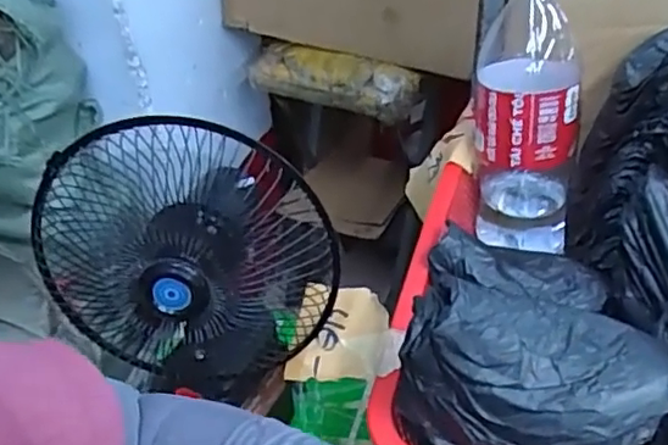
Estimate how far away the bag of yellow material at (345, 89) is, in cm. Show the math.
Endpoints: (255, 59), (417, 103)
Actual size ≈ 29.6 cm
Size in the image = sqrt((417 - 255)^2 + (103 - 59)^2) = 168 px
Focal length ≈ 700 px
Depth = focal length * actual size / size in the image = 700 * 29.6 / 168 = 123.3 cm
